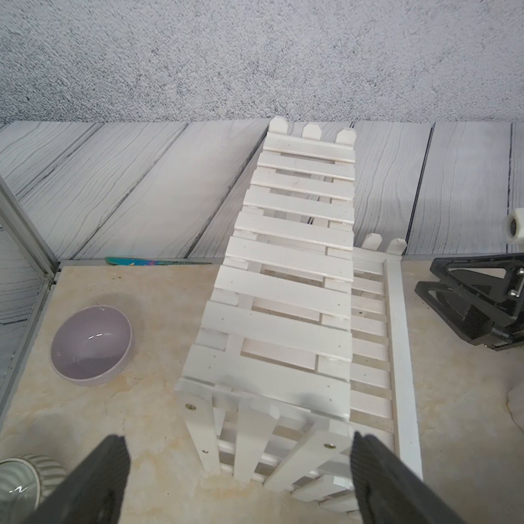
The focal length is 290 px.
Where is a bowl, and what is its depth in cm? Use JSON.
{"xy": [92, 341], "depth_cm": 46.5}
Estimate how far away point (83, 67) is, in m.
0.360
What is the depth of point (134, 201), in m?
0.500
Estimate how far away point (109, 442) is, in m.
0.084
